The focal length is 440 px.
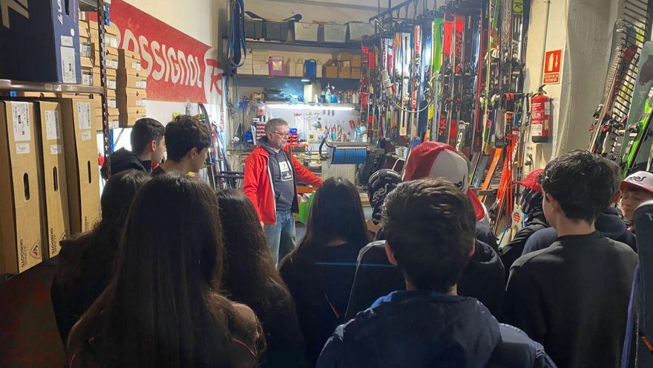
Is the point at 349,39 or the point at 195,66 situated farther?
the point at 349,39

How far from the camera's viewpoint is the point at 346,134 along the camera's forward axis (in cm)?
848

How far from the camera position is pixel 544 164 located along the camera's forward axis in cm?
336

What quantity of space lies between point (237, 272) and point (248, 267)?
0.04 metres

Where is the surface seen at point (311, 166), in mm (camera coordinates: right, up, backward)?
(-254, 285, -7352)

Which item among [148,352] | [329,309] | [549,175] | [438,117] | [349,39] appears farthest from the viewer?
[349,39]

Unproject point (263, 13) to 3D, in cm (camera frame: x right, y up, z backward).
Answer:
(-115, 309, -795)

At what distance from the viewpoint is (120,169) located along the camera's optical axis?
2.55 metres

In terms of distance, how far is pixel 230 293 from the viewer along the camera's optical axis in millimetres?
1474

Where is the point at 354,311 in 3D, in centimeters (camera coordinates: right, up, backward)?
(9, -39, -136)

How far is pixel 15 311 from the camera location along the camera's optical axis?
1.77 metres

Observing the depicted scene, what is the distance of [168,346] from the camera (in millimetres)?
962

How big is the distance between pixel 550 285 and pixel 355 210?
756 mm

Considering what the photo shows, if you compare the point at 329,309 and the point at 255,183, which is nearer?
the point at 329,309

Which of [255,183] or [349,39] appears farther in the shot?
[349,39]

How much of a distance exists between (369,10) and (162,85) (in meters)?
5.63

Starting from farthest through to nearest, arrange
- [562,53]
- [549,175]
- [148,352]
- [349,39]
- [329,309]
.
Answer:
1. [349,39]
2. [562,53]
3. [329,309]
4. [549,175]
5. [148,352]

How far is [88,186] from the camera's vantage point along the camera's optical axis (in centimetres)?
182

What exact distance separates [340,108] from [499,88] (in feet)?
15.2

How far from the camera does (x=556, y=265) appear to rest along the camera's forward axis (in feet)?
4.43

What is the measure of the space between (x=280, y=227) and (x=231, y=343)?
290 cm

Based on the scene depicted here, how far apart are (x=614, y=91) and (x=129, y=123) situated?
3142 millimetres

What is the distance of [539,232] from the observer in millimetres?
1693
